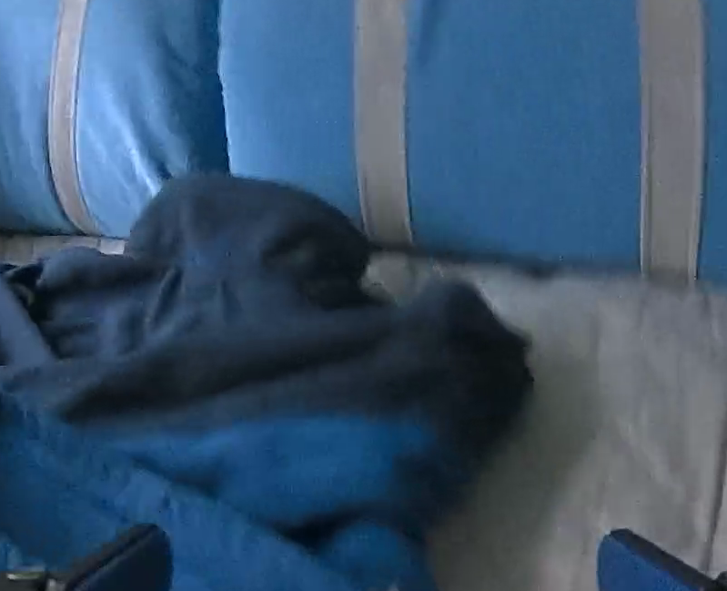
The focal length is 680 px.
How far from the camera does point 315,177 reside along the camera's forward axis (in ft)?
1.840

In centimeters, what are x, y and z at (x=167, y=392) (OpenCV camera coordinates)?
(-10.6, 5.1, 35.2)

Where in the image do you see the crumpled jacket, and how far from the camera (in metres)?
[174, 410], 0.341 metres

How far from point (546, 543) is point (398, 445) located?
8.1 centimetres

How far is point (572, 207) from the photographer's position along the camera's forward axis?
0.454 metres

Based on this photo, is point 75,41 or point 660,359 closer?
point 660,359

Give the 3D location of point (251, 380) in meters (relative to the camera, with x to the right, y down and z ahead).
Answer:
(-0.058, 0.043, 0.346)

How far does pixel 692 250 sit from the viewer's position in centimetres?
41.9

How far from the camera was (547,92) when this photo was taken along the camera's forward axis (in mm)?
436

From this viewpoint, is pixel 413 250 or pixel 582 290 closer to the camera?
pixel 582 290

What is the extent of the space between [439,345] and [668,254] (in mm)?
202

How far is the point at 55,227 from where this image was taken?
744mm

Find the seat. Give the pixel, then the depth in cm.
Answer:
(709, 392), 33.5 cm

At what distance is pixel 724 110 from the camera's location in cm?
37.8

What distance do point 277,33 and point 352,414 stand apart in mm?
373

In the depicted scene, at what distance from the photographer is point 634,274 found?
0.449m

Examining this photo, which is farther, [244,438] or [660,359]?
[660,359]

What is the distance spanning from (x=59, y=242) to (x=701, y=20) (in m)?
0.688

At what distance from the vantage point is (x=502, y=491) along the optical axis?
12.26 inches
